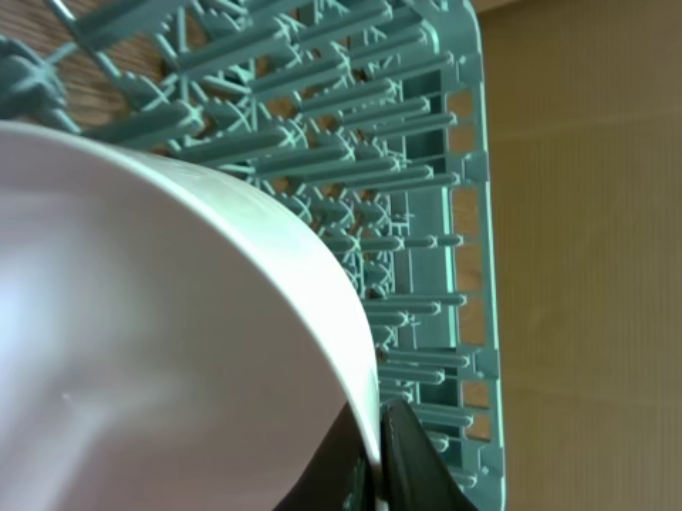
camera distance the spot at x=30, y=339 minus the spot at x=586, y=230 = -465 millimetres.
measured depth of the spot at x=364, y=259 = 400 millimetres.
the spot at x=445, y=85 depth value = 437 millimetres.
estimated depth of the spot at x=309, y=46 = 345 millimetres.
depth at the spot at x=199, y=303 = 135 millimetres.
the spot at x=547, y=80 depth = 617 millimetres.
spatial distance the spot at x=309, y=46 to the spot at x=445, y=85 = 155 millimetres.
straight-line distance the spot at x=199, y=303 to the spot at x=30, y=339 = 45 millimetres.
